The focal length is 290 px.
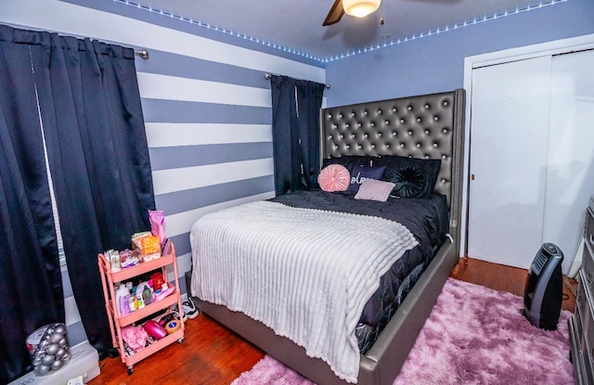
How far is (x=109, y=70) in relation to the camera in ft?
6.24

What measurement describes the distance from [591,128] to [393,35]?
186 cm

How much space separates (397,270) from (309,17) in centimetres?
212

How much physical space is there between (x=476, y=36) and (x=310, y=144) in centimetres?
190

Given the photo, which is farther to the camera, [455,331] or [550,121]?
[550,121]

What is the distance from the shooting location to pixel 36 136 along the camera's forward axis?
1.64 m

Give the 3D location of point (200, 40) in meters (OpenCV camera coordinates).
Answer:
(-0.81, -1.29, 2.47)

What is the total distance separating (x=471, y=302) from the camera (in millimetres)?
2258

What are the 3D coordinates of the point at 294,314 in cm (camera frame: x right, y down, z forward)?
(-1, 63, 150)

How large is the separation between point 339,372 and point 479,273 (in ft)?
6.96

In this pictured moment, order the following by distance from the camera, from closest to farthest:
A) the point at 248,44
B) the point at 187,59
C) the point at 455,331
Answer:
the point at 455,331 < the point at 187,59 < the point at 248,44

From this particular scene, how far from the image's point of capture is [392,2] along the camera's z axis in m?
2.21

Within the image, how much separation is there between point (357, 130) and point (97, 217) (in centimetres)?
267

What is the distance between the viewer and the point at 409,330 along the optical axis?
1.65 metres

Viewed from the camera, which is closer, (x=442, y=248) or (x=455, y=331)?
(x=455, y=331)

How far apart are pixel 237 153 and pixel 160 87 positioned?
86 centimetres

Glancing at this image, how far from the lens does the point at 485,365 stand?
1.65m

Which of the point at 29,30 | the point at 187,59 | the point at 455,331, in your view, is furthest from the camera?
the point at 187,59

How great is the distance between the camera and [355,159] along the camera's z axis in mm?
3211

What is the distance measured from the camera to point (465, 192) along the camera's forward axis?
297 centimetres

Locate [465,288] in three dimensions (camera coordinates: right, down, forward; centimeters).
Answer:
(143, 81, 248)

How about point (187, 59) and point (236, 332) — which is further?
point (187, 59)

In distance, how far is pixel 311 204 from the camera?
2430mm
